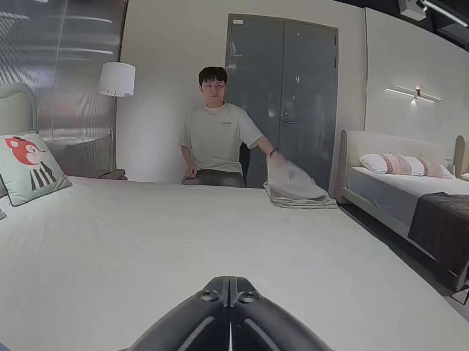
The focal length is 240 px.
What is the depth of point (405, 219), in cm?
155.6
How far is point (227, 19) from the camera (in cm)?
255.0
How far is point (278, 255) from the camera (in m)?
0.632
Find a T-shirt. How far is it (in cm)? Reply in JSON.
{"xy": [215, 133], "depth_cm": 163.9}
